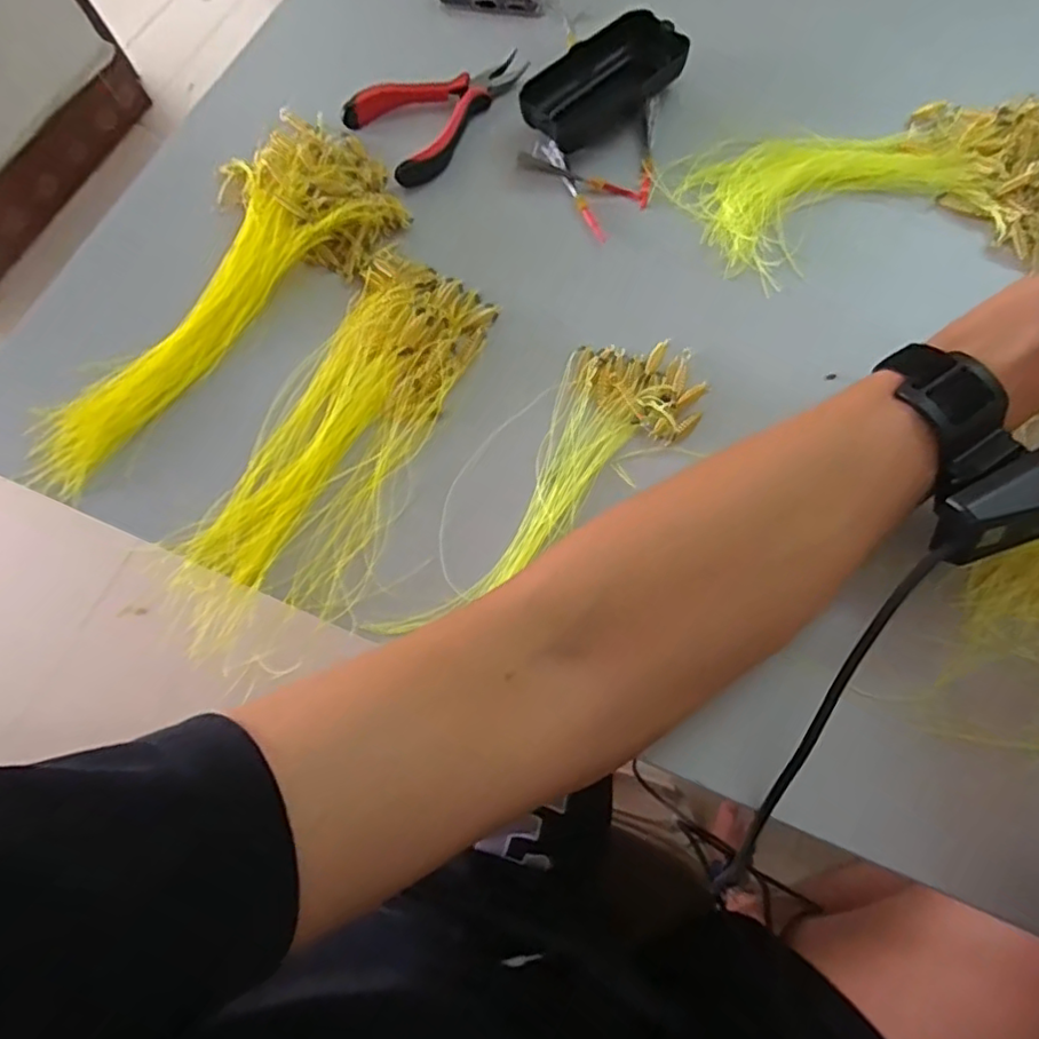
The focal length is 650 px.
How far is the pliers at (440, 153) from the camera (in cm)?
41.1
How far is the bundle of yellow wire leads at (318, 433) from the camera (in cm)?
33.5
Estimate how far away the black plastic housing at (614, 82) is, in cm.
40.9
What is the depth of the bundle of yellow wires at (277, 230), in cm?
36.3
